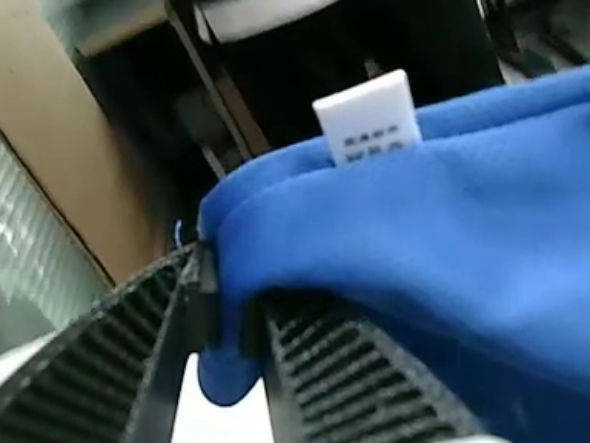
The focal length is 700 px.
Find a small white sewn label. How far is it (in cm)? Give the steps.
Location: (374, 122)
Endpoints: (327, 136), (412, 104)
Size in the image = √((412 − 327)² + (136 − 104)²) = 91 px
Physical size ≈ 1.5 cm
Depth = focal length × physical size / size in the image = 700 × 1.5 / 91 = 11.5 cm
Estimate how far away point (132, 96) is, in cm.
178.7
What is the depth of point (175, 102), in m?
1.83
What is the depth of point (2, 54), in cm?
120.4
